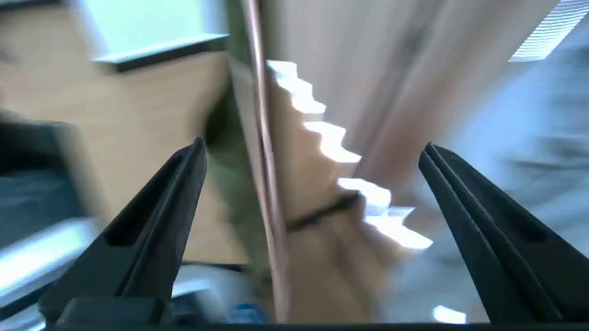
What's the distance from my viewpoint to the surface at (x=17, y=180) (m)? 0.437 m
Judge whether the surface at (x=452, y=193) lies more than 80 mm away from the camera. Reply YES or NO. YES
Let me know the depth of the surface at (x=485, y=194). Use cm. 9.8 cm
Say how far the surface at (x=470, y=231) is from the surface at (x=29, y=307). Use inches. 19.9 in
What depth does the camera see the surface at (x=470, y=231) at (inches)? 3.8 in
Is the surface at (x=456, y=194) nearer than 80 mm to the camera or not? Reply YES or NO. NO
